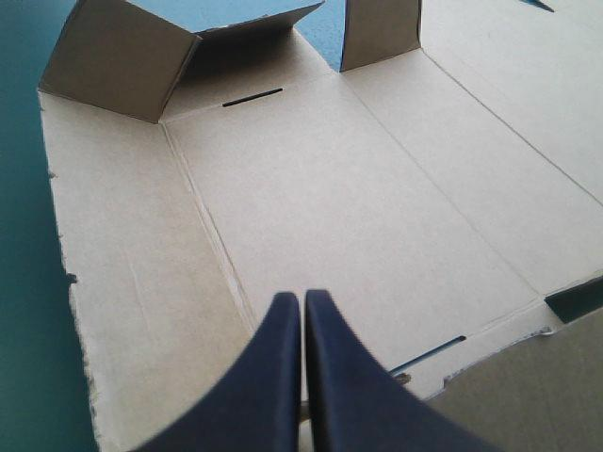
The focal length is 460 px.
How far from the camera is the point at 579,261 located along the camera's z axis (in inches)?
12.67

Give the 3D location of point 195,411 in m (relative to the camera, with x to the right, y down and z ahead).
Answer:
(-0.015, 0.031, 0.069)

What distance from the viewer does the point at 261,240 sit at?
1.100ft

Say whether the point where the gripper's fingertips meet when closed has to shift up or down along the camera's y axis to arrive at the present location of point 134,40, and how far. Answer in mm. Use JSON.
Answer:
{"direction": "up", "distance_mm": 155}

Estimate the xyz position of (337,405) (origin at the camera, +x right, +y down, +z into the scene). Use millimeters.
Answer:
(6, 30, 69)

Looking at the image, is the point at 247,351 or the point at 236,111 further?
the point at 236,111

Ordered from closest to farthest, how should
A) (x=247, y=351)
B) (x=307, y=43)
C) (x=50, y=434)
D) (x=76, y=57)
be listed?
(x=247, y=351), (x=50, y=434), (x=76, y=57), (x=307, y=43)

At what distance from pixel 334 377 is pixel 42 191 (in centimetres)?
35.8

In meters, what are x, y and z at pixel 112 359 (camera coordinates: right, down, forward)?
(-0.084, 0.071, 0.214)

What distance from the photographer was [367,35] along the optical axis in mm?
449

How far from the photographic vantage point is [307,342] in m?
0.102

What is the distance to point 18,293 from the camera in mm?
310

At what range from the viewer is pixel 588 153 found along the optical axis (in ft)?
1.280

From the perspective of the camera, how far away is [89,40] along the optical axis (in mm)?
345

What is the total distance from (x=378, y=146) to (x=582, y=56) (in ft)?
0.849

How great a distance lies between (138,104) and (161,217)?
5.11 inches

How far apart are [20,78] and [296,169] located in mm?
301

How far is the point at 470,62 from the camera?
0.479m

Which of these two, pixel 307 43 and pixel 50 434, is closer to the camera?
pixel 50 434

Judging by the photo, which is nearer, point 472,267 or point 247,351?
point 247,351

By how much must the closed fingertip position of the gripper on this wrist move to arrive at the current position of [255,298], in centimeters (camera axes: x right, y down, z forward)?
(-2.9, 3.2, 18.5)

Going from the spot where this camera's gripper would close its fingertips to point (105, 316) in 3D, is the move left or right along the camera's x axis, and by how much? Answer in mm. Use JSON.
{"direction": "left", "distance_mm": 96}

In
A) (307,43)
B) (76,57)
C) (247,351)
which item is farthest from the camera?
(307,43)

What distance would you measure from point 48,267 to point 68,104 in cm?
12.6

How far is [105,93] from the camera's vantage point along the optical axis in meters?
0.379

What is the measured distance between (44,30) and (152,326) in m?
0.434

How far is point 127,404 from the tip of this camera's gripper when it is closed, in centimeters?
12.2
